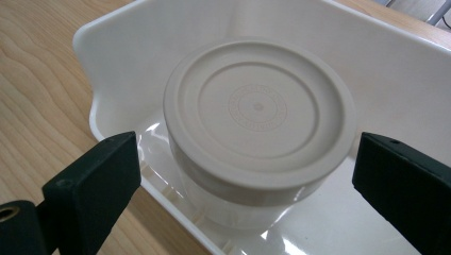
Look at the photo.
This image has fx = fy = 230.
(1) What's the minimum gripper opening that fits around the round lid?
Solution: 7.6 cm
